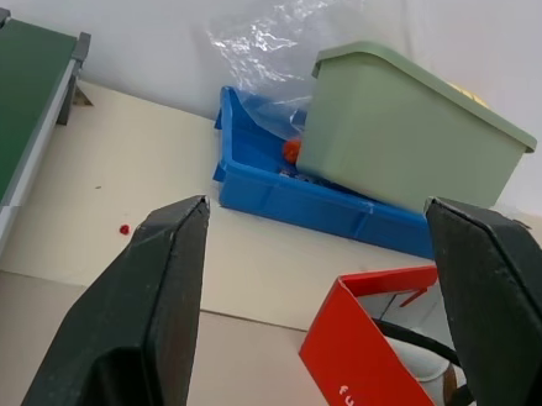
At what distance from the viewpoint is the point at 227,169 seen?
0.499 m

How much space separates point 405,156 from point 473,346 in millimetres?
473

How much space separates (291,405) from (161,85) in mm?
468

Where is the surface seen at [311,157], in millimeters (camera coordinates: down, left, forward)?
(-51, -45, 542)

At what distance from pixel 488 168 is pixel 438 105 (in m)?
0.108

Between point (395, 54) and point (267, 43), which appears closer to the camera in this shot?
point (395, 54)

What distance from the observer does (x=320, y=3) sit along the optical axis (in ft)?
2.035

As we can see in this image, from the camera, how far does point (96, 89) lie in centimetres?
64.1

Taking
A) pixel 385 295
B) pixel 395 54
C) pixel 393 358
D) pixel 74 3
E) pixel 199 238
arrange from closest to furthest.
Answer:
pixel 199 238 → pixel 393 358 → pixel 385 295 → pixel 395 54 → pixel 74 3

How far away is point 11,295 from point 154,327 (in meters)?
0.331

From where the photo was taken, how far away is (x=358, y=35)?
25.39 inches

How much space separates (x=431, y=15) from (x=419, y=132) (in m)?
0.231

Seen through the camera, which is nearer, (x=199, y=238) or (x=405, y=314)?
(x=199, y=238)

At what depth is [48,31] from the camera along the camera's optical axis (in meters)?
0.579

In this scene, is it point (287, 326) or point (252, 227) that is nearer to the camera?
point (287, 326)

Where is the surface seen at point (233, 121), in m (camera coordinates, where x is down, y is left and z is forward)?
(-0.108, 0.049, 0.646)

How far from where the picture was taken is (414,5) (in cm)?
65.2

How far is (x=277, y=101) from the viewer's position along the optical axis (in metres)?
0.640

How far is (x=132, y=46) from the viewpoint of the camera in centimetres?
63.7

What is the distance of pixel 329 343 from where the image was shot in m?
0.367

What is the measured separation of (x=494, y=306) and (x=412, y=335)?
11.81 inches

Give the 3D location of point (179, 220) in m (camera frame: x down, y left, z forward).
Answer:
(0.003, 0.015, 0.082)

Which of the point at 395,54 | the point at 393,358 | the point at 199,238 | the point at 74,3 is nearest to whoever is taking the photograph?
the point at 199,238
